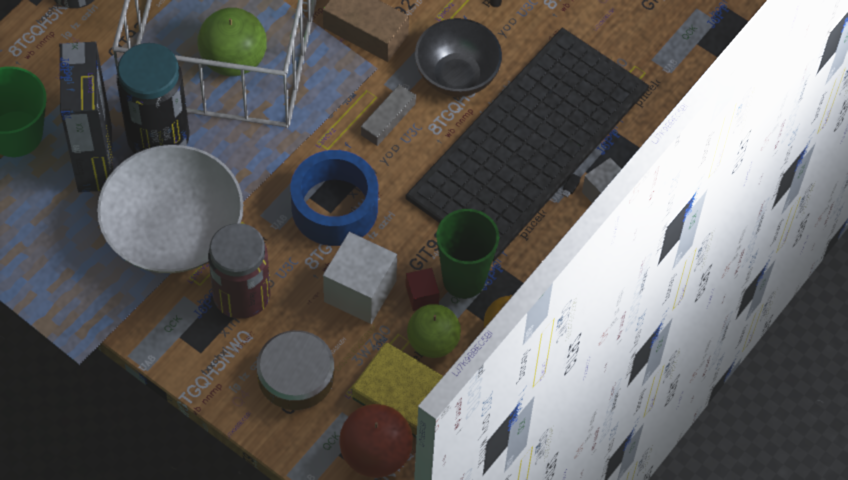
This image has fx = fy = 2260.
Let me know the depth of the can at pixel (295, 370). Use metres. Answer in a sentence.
The picture puts the can at pixel (295, 370) at a depth of 2.48 m.
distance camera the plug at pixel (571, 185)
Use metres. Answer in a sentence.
As far as I can tell, the plug at pixel (571, 185) is 2.63 m from the camera.
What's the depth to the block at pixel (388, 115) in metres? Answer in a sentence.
Looking through the camera, the block at pixel (388, 115) is about 2.65 m away.
